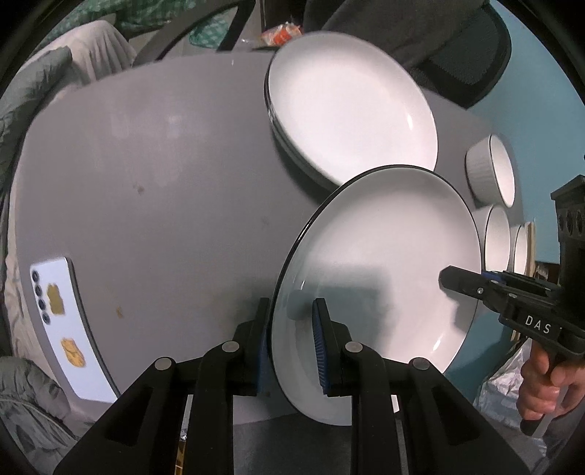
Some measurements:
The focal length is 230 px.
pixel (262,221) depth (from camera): 16.0 centimeters
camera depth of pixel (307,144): 15.8 centimeters
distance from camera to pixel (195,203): 14.7 centimeters
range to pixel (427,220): 12.7 centimeters
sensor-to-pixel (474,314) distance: 12.7 centimeters
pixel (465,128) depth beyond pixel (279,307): 13.1 centimeters
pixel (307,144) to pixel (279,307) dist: 12.1 centimeters
